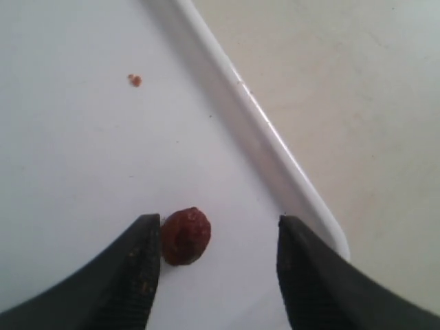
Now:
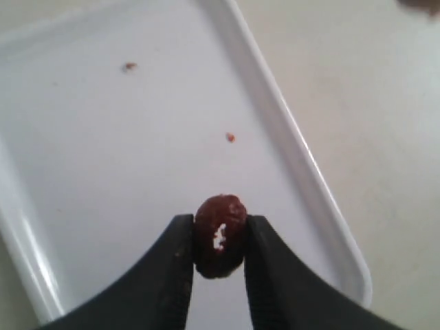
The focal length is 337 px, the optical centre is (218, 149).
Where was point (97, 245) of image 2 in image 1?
out of view
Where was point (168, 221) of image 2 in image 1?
[73, 202]
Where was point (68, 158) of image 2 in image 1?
out of view
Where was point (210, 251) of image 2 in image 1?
moved
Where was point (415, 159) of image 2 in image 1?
[402, 67]
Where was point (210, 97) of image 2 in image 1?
[103, 28]
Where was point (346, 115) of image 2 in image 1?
[299, 21]
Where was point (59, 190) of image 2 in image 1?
out of view
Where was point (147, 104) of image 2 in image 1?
[15, 51]
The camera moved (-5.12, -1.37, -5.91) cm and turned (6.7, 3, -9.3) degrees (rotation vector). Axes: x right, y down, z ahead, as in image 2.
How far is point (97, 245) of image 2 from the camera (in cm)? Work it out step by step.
In image 1: out of view, so can't triangulate
Depth ≈ 20.8 cm
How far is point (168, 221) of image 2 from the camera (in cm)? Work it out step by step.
In image 1: (73, 202)
Lens distortion: small
Without the rotation = (73, 202) rotated by (-6.7, -3, 9.3) degrees = (38, 218)
Disparity in x = 38 - 168 = -130 px
Pixels from centre = 38 - 218 = -180 px
Depth = (focal length * move right - pixels from centre * move ahead) / disparity = (337 * (-5.12) - (-180) * (-5.91)) / (-130) = (-1725.44 - 1063.8) / (-130) = -2789.24 / (-130) = 21.5 cm
